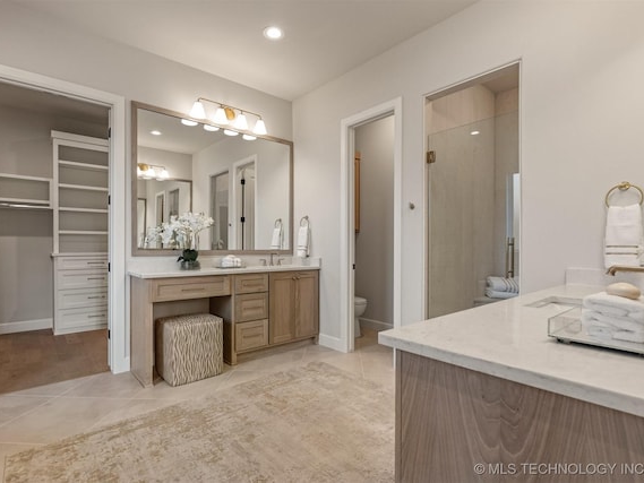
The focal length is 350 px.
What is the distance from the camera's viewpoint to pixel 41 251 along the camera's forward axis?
4.26 meters

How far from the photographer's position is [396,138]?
9.64 feet

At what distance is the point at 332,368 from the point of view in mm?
2954

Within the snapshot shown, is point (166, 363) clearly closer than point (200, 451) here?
No

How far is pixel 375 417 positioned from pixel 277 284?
1606mm

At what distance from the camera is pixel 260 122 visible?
3696mm

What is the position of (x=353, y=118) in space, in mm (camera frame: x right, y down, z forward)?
(303, -1180, 3339)

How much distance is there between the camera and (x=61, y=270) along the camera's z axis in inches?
160

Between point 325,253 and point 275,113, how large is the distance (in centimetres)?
169

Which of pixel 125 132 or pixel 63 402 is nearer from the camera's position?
pixel 63 402

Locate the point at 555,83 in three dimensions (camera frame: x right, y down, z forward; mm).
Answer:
(1372, -932, 2064)

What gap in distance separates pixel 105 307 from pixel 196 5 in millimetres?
3618

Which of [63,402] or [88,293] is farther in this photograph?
[88,293]

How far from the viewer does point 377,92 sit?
3.14 meters

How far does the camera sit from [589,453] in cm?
62

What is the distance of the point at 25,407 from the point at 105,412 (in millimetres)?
555

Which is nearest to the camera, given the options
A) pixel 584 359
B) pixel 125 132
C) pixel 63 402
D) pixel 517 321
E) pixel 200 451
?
pixel 584 359

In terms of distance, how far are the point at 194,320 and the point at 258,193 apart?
155 cm

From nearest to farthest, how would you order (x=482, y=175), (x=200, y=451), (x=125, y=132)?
(x=200, y=451)
(x=125, y=132)
(x=482, y=175)

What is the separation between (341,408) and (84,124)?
4714mm

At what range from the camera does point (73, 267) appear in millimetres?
4151

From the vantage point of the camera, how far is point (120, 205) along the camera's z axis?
2860 millimetres

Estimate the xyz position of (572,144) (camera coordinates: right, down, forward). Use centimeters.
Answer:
(143, -55, 200)
